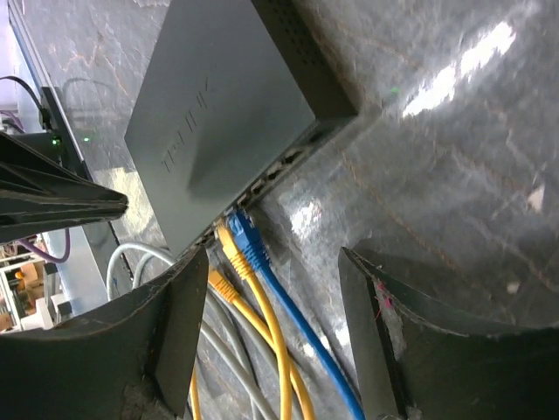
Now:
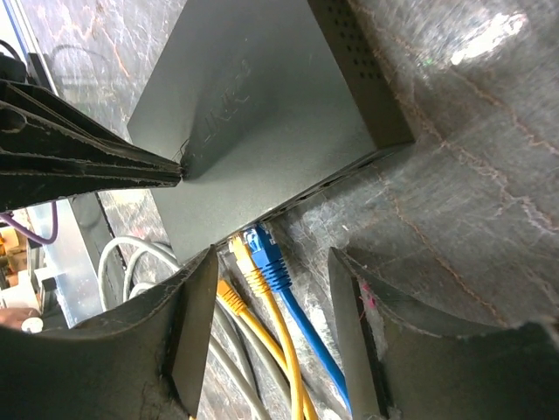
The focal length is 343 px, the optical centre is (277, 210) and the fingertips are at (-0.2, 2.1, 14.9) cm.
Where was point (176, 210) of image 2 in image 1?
[166, 204]
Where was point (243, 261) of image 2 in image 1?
[228, 246]
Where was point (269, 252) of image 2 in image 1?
[248, 233]
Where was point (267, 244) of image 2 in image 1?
[247, 227]
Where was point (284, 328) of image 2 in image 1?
[268, 306]
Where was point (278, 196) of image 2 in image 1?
[248, 177]
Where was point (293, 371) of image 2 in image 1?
[279, 346]
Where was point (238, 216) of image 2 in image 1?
[218, 201]
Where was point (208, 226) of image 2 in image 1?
[196, 215]
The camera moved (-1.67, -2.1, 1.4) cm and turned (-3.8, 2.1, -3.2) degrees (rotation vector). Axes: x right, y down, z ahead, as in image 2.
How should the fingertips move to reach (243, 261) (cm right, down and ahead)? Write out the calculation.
Match in image 1: (228, 246)
Lens distortion: small
Corrected for the turn = (228, 246) rotated by (3.8, -2.1, 3.2) degrees = (214, 220)
Disparity in y = 220 − 261 = -41 px
Pixels from centre = 220 − 210 = 10 px
Depth = (focal length × move down − pixels from centre × move ahead) / disparity = (343 × (-2.1) − 10 × 1.4) / (-41) = (-720.3 − 14) / (-41) = -734.3 / (-41) = 17.9 cm
Right of the camera = (x − centre x) × depth / focal length = (243 − 277) × 17.9 / 343 = -1.8 cm
Down from the camera = (y − centre y) × depth / focal length = (261 − 210) × 17.9 / 343 = 2.7 cm
Offset = (right, down, depth) − fingertips = (-1.8, 2.7, 17.9) − (-0.2, 2.1, 14.9) = (-1.6, 0.6, 3.0) cm
Would closing now pinch that exact spot? no
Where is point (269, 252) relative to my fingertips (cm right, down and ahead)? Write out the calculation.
Match in image 1: (248, 233)
Lens distortion: small
Corrected for the turn = (248, 233) rotated by (3.8, -2.1, 3.2) degrees = (235, 208)
Disparity in y = 208 − 252 = -44 px
Pixels from centre = 208 − 210 = -2 px
Depth = (focal length × move down − pixels from centre × move ahead) / disparity = (343 × (-2.1) − (-2) × 1.4) / (-44) = (-720.3 − (-2.8)) / (-44) = -717.5 / (-44) = 16.3 cm
Right of the camera = (x − centre x) × depth / focal length = (269 − 277) × 16.3 / 343 = -0.4 cm
Down from the camera = (y − centre y) × depth / focal length = (252 − 210) × 16.3 / 343 = 2.0 cm
Offset = (right, down, depth) − fingertips = (-0.4, 2.0, 16.3) − (-0.2, 2.1, 14.9) = (-0.2, -0.1, 1.4) cm
Would closing now pinch that exact spot? maybe
